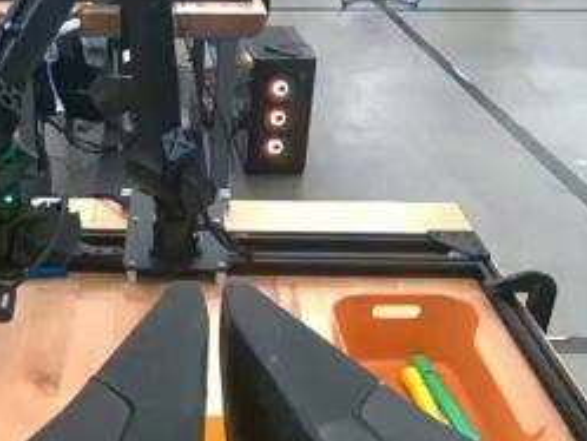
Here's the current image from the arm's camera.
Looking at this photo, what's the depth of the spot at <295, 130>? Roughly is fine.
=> roughly 110 inches
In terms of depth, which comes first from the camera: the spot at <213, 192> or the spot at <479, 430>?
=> the spot at <479, 430>
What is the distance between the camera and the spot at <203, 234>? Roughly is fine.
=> roughly 37 inches
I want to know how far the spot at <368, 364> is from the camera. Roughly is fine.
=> roughly 31 inches
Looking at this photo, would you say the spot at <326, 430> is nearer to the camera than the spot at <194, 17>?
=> yes
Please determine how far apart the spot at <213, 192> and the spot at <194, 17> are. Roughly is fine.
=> roughly 39 inches
